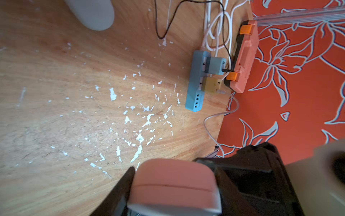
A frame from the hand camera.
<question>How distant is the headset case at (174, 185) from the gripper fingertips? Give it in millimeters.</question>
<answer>31</answer>
